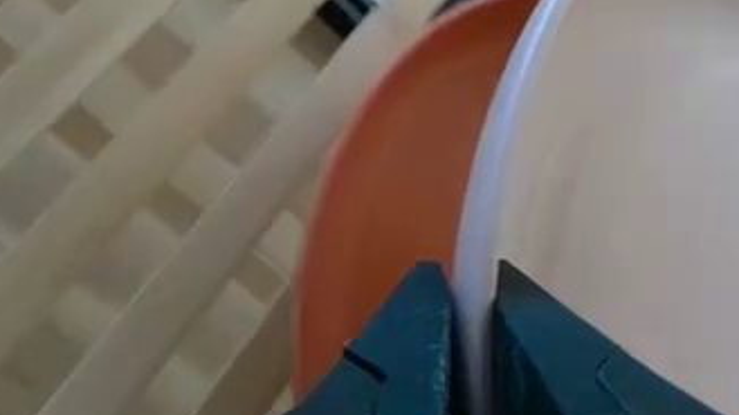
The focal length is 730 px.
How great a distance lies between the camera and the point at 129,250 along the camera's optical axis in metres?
0.171

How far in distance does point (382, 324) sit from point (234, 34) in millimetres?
127

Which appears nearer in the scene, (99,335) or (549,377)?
(549,377)

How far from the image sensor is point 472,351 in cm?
9.1

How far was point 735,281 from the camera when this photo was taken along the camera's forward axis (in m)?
0.155

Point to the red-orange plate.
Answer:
(391, 245)

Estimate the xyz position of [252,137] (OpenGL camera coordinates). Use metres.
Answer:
(-0.031, 0.019, -0.193)

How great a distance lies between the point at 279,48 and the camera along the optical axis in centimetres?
19.6

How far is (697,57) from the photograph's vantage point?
15.2 cm

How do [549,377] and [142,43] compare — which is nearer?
[549,377]

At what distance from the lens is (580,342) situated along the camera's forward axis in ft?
0.255

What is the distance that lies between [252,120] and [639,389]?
0.140 metres

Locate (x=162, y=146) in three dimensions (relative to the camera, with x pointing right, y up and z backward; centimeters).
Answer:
(-5.0, 1.5, -17.7)

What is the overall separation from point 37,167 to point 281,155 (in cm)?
5.8

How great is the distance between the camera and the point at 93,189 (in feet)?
0.552

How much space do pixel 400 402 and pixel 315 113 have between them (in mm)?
140

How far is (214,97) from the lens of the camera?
0.185 meters

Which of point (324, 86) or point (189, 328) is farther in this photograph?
point (324, 86)
